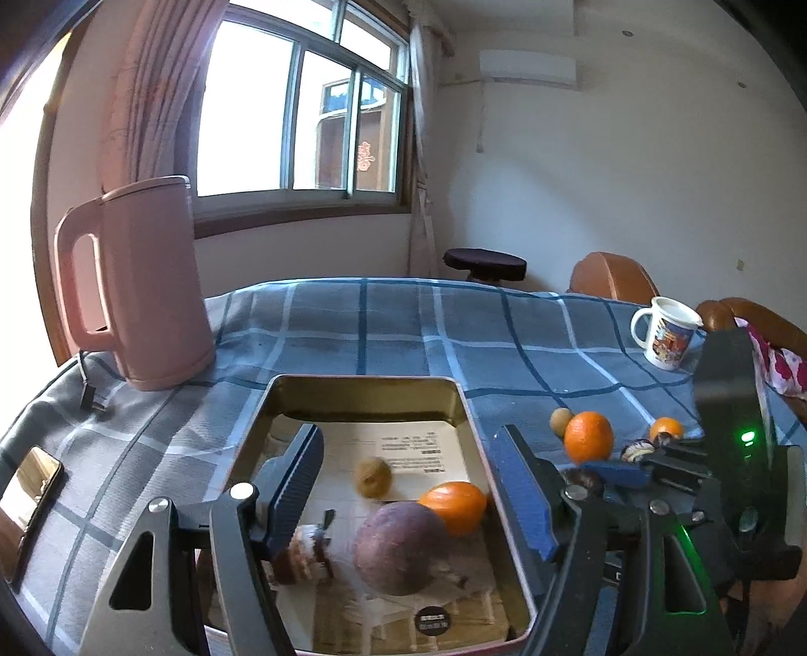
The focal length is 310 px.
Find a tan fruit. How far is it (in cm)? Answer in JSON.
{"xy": [373, 477], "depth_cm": 18.4}
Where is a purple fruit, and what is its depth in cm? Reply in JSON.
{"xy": [401, 548], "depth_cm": 11.4}
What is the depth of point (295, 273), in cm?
141.8
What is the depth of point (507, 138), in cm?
201.2
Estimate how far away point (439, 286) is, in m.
0.444
